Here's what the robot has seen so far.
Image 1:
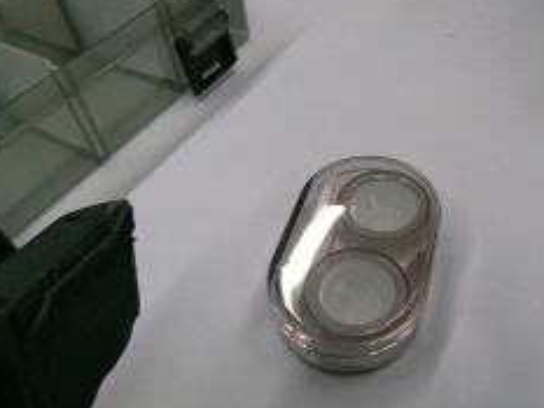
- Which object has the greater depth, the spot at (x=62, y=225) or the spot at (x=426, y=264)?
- The spot at (x=426, y=264) is the farther one.
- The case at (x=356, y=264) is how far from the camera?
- 13.1 cm from the camera.
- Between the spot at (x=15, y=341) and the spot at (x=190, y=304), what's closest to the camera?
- It looks like the spot at (x=15, y=341) is nearer.
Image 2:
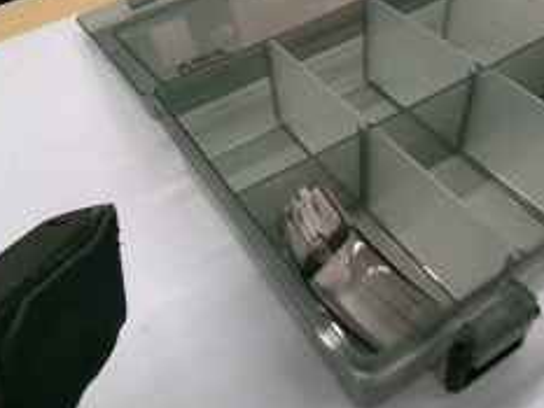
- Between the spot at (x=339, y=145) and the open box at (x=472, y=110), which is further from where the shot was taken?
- Looks like the open box at (x=472, y=110).
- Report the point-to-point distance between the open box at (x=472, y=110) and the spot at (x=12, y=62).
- Approximately 24.9 cm.
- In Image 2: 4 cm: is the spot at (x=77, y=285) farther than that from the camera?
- Yes
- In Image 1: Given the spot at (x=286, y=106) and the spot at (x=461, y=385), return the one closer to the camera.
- The spot at (x=461, y=385), it seems.
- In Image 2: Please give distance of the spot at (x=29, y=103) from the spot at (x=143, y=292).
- It comes to 14.2 cm.
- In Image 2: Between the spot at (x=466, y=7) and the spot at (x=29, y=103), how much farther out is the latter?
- It's 4.1 cm farther away.
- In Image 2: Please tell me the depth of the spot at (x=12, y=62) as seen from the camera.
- About 29.7 cm from the camera.
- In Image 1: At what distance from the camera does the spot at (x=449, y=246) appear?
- Roughly 15.1 cm from the viewpoint.
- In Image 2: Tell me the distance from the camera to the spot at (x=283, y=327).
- I'd estimate 16.4 cm.
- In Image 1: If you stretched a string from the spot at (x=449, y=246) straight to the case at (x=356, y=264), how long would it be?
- It's about 3.8 cm.
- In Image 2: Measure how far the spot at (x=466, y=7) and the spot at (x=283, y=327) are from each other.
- Estimated: 16.6 cm.
